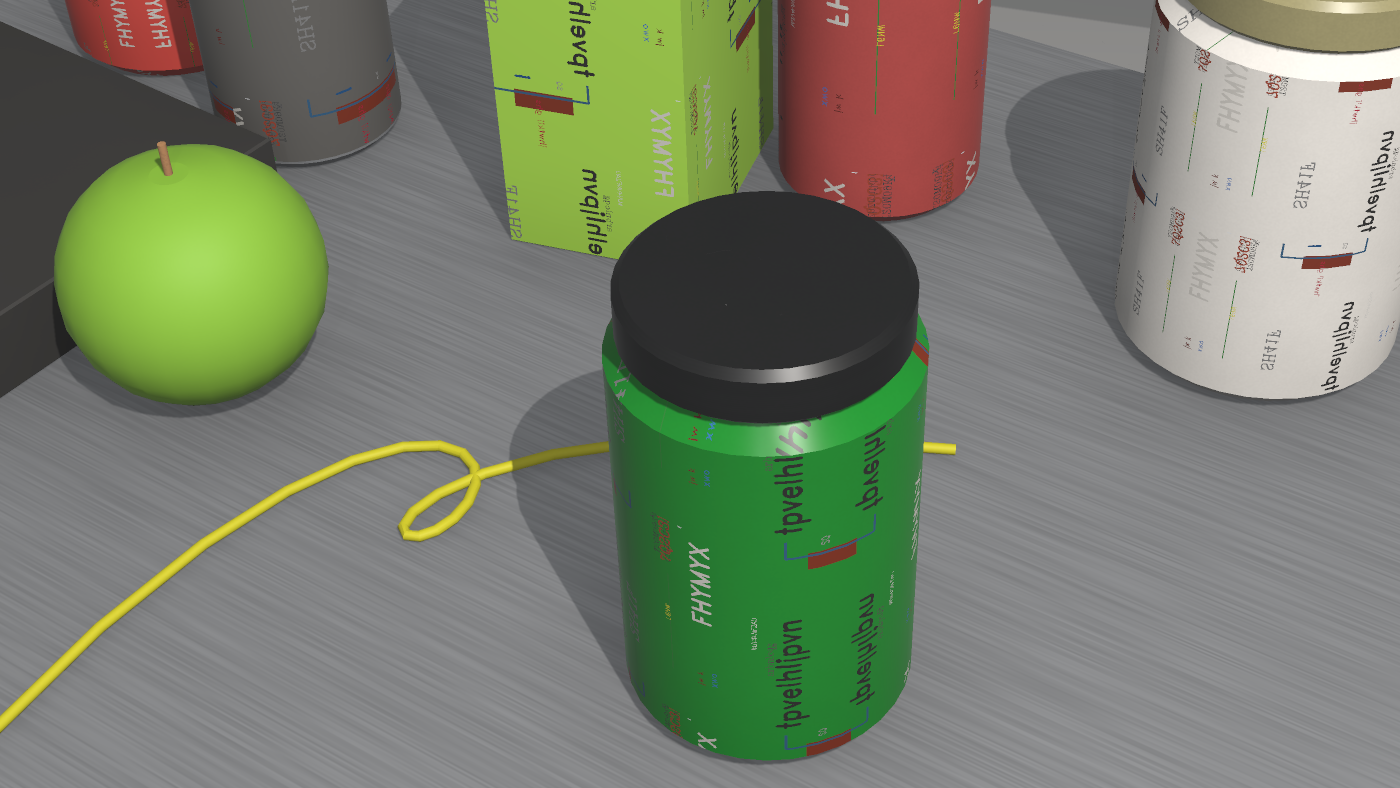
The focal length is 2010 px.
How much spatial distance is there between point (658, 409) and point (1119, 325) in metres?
0.24

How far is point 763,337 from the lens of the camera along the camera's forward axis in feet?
1.39

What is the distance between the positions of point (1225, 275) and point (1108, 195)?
0.383 ft

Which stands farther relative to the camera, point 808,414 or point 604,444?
point 604,444

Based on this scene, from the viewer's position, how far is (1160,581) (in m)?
0.54

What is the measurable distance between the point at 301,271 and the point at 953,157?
0.706ft

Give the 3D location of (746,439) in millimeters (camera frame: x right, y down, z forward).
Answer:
(10, 10, 427)

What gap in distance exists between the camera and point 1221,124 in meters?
0.54

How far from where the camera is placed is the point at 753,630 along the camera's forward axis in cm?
46.2

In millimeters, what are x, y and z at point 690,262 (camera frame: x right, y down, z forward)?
(-2, -29, 445)

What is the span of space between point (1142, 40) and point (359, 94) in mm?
1901

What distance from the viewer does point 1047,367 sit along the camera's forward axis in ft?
2.00

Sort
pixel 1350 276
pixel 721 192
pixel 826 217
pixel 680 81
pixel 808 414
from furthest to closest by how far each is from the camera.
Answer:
1. pixel 721 192
2. pixel 680 81
3. pixel 1350 276
4. pixel 826 217
5. pixel 808 414

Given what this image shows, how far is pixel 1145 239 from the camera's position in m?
0.58

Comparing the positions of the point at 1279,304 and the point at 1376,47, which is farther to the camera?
the point at 1279,304

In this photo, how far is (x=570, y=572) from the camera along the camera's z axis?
55.1cm

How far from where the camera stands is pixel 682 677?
1.584 ft

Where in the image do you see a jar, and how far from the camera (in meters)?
[766, 469], 0.429 meters
